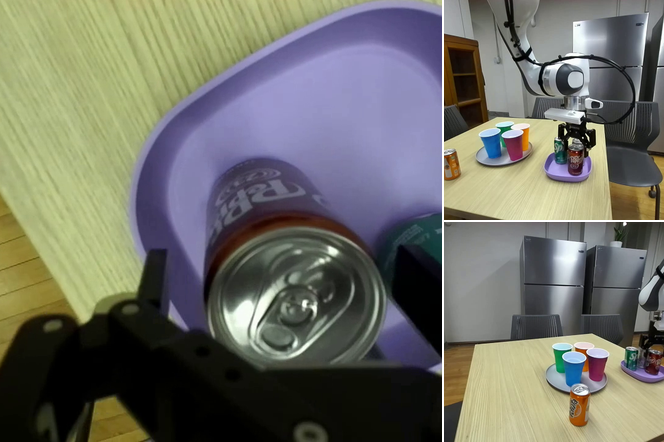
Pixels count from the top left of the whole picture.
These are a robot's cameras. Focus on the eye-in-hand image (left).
[request] Point (419, 105) — depth?
1. 22.8 cm 2. 11.5 cm 3. 45.4 cm 4. 90.2 cm
[reply] 1
[request] what depth is the Dr Pepper can at (296, 301) at
1. 26.5 cm 2. 92.0 cm 3. 49.4 cm 4. 14.3 cm
[reply] 4
[request] Range to point (371, 127)?
1. 23.2 cm 2. 42.0 cm
[reply] 1
[request] what is distance of point (144, 287) to the camera
1. 13.0 cm 2. 23.6 cm
[reply] 1
[request] Tell me if point (419, 202) is nearer to the camera than 50 cm.
1. No 2. Yes
[reply] 2
[request] What is the depth value of point (271, 298)?
1. 24.1 cm 2. 14.2 cm 3. 5.0 cm 4. 8.4 cm
[reply] 2
[request] What's the 3D distance point (271, 298) to the Dr Pepper can at (296, 301) (cm)?
[reply] 0.8 cm
[request] In terms of distance to the camera, which is greater: point (217, 307) or point (44, 370)?
1. point (217, 307) 2. point (44, 370)
[reply] 1
